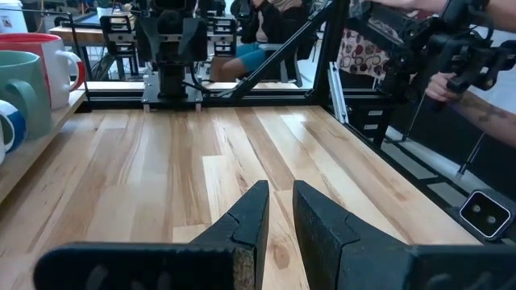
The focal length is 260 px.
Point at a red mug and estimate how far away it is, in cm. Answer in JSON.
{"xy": [43, 44], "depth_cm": 37.0}
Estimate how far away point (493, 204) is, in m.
0.303
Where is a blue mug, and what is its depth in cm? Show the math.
Location: (13, 126)
Endpoints: (13, 105), (13, 150)
Apparent size = 150 - 105 = 45 px
Actual size: about 4.6 cm
Depth = focal length * actual size / apparent size = 260 * 4.6 / 45 = 26.6 cm
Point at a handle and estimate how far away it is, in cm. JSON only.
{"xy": [70, 55], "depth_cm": 39.9}
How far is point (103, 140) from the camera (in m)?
0.437
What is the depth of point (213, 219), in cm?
30.9
